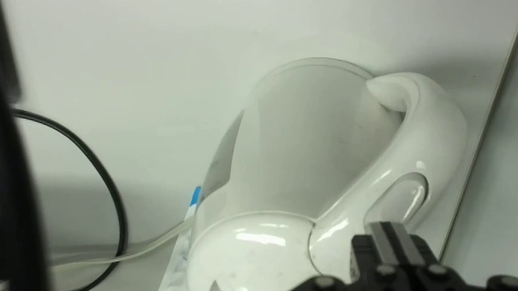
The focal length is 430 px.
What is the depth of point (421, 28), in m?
0.35
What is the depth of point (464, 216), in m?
0.42
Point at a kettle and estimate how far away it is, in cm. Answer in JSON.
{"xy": [337, 158], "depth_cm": 23.8}
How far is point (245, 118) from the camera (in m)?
0.30
